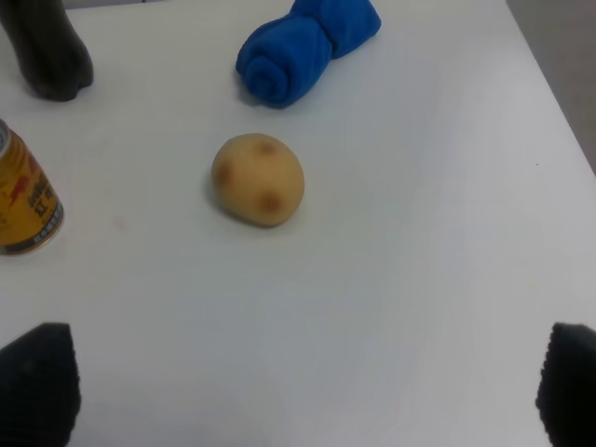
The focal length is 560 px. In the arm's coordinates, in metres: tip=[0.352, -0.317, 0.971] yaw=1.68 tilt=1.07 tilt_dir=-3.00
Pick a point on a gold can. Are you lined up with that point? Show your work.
Gold can: pixel (23, 200)
Spot straight below the gripper: below the image
Gap right in the image ≈ -0.205 m
Gap up in the image ≈ 0.211 m
Image right, in the arm's axes = (cos(yaw), sin(yaw)) = (cos(1.68), sin(1.68)) = (-0.109, 0.994)
Image up, in the arm's axes = (-sin(yaw), cos(yaw)) = (-0.994, -0.109)
Move = gap right * image right + gap up * image up = -0.205 * (-0.109, 0.994) + 0.211 * (-0.994, -0.109) = (-0.187, -0.227) m
Goal = tip + move = (0.352, -0.317) + (-0.187, -0.227) = (0.165, -0.544) m
Length of the move = sqrt((-0.187)^2 + (-0.227)^2) = 0.294 m
Lined up (within 0.02 m)? 0.294 >= 0.02, so no
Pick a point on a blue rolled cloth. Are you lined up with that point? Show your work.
Blue rolled cloth: pixel (303, 46)
Spot straight below the gripper: below the image
Gap right in the image ≈ -0.008 m
Gap up in the image ≈ 0.379 m
Image right, in the arm's axes = (cos(yaw), sin(yaw)) = (cos(1.68), sin(1.68)) = (-0.109, 0.994)
Image up, in the arm's axes = (-sin(yaw), cos(yaw)) = (-0.994, -0.109)
Move = gap right * image right + gap up * image up = -0.008 * (-0.109, 0.994) + 0.379 * (-0.994, -0.109) = (-0.376, -0.049) m
Goal = tip + move = (0.352, -0.317) + (-0.376, -0.049) = (-0.024, -0.366) m
Length of the move = sqrt((-0.376)^2 + (-0.049)^2) = 0.379 m
Lined up (within 0.02 m)? 0.379 >= 0.02, so no
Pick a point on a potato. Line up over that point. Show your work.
Potato: pixel (259, 180)
Spot straight below the gripper: below the image
Gap right in the image ≈ -0.043 m
Gap up in the image ≈ 0.230 m
Image right, in the arm's axes = (cos(yaw), sin(yaw)) = (cos(1.68), sin(1.68)) = (-0.109, 0.994)
Image up, in the arm's axes = (-sin(yaw), cos(yaw)) = (-0.994, -0.109)
Move = gap right * image right + gap up * image up = -0.043 * (-0.109, 0.994) + 0.230 * (-0.994, -0.109) = (-0.224, -0.068) m
Goal = tip + move = (0.352, -0.317) + (-0.224, -0.068) = (0.128, -0.385) m
Length of the move = sqrt((-0.224)^2 + (-0.068)^2) = 0.234 m
Lined up already (within 0.02 m)? 0.234 >= 0.02, so no
